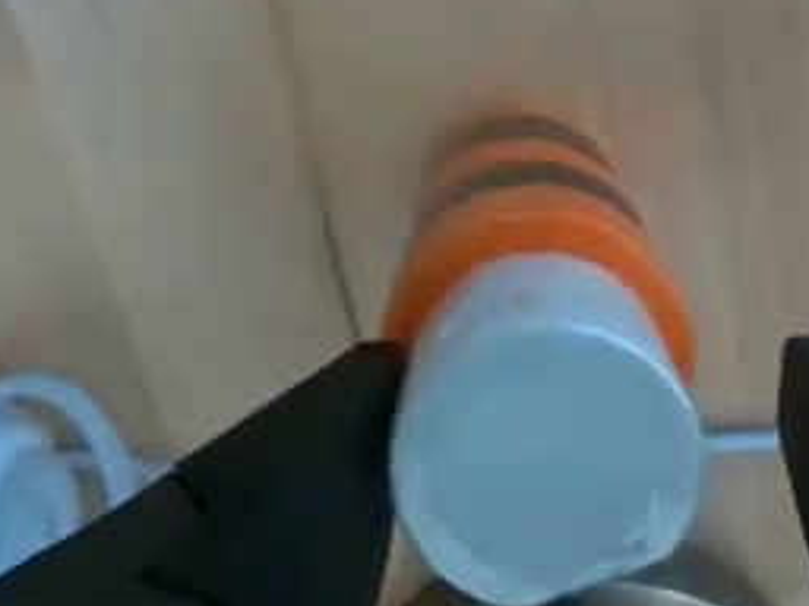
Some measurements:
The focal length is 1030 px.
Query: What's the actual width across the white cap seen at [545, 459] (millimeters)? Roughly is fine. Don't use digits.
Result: twenty-six millimetres
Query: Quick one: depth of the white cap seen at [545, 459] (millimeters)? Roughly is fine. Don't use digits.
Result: ninety millimetres
